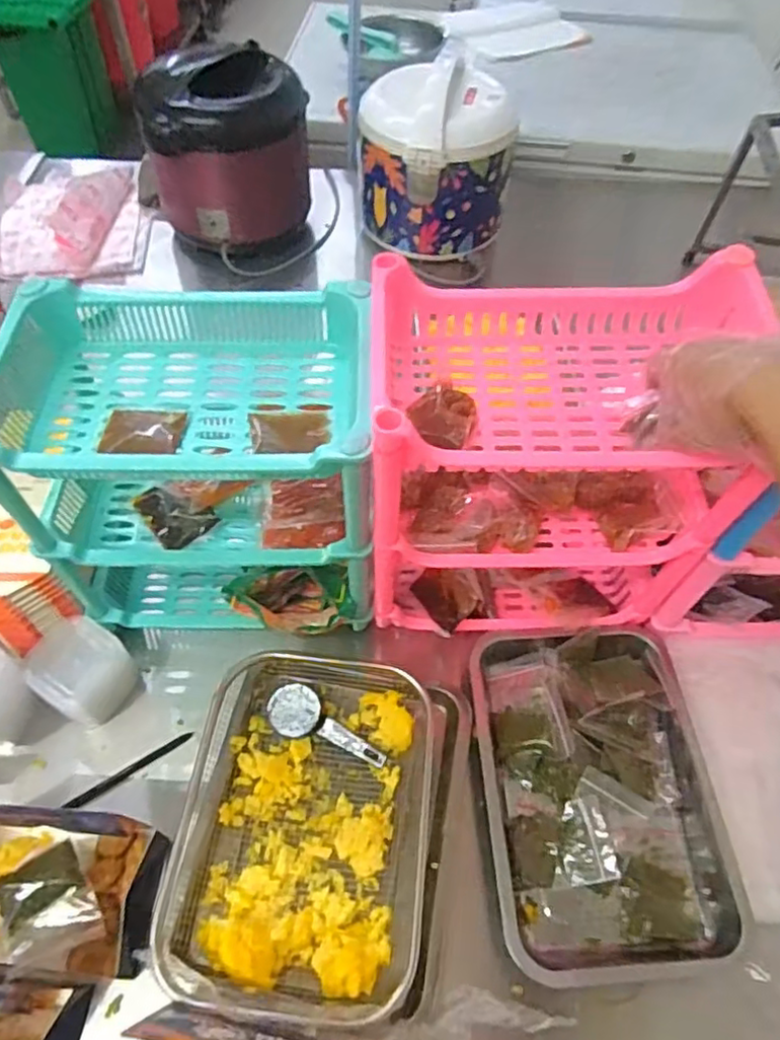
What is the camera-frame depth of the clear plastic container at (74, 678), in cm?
67.6
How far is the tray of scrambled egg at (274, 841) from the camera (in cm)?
60.6
